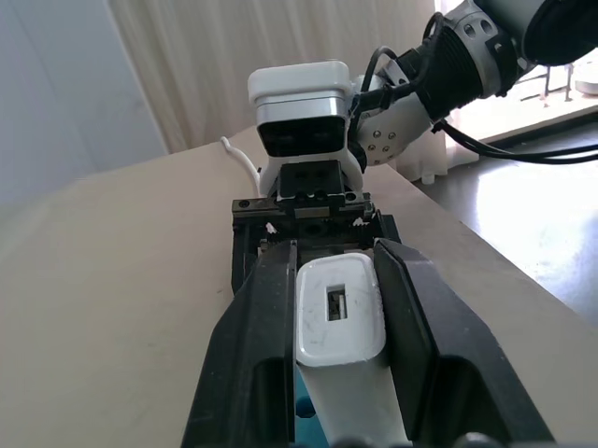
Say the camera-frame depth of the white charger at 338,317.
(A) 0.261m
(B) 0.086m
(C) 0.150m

(B) 0.086m

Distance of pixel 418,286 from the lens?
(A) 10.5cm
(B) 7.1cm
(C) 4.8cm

(B) 7.1cm

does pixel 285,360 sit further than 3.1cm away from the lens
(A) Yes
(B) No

(A) Yes

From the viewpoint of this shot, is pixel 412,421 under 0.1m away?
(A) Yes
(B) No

(A) Yes

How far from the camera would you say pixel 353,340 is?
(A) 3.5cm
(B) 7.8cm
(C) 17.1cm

(B) 7.8cm

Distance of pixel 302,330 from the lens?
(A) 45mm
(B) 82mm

(B) 82mm

